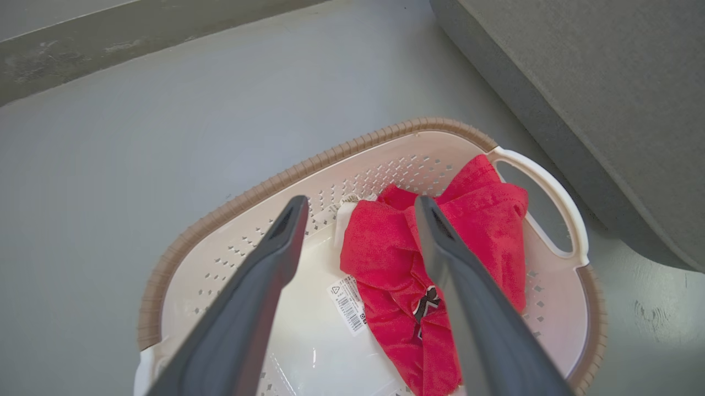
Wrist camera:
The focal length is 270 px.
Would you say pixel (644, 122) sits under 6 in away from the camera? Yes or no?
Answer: No.
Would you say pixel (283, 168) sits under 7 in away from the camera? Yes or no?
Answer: No.
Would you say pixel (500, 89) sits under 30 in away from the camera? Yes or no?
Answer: Yes.
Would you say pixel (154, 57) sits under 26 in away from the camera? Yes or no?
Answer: Yes.
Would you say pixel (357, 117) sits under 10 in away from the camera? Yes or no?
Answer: No.
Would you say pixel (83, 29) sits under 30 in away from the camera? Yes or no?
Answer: Yes.
